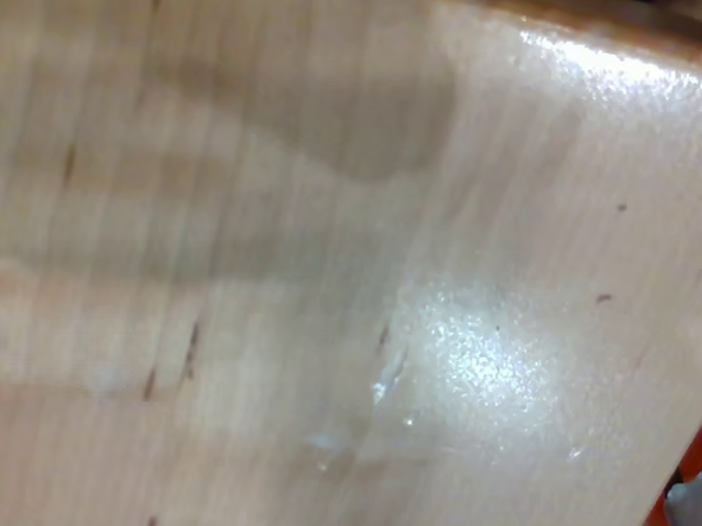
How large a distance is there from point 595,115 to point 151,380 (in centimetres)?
7.9

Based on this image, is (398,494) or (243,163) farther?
(398,494)

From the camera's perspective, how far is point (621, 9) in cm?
12.9

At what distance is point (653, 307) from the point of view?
0.147 metres

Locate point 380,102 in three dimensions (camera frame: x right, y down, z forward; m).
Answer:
(0.004, -0.023, 0.121)

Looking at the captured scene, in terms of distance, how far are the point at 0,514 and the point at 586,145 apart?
112mm

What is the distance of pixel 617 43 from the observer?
0.124m

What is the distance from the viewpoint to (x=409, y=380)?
0.144 m

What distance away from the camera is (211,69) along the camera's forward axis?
0.376 feet

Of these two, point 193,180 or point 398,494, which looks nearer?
point 193,180

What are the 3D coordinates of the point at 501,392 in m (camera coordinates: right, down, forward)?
(0.026, 0.023, 0.149)

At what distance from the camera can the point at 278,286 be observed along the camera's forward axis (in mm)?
131

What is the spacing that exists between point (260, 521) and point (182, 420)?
0.027 meters

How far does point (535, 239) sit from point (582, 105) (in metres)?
0.022

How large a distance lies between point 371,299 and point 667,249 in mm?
50

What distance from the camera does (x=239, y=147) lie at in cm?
12.0

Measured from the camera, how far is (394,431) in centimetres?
14.9

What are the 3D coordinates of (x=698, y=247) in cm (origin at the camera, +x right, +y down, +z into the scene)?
(5.7, -0.2, 14.3)

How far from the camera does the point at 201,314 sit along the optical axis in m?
0.131

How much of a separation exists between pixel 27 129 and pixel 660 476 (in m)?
0.130
